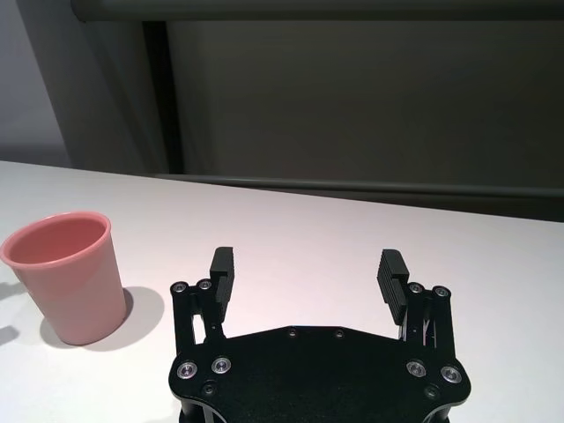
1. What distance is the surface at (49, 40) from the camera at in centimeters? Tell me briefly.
Estimated at 56.0 cm.
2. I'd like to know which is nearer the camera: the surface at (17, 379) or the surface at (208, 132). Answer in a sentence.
The surface at (17, 379) is in front.
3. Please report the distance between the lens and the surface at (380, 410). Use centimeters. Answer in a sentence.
I'd estimate 9.3 cm.
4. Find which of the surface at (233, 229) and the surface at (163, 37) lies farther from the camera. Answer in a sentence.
It's the surface at (163, 37).
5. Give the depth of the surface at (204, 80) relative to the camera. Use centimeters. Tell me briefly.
Close to 87.6 cm.
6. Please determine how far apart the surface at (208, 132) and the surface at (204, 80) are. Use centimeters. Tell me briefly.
Best guess: 13.6 cm.
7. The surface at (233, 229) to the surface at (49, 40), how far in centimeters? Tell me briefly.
Around 46.8 cm.
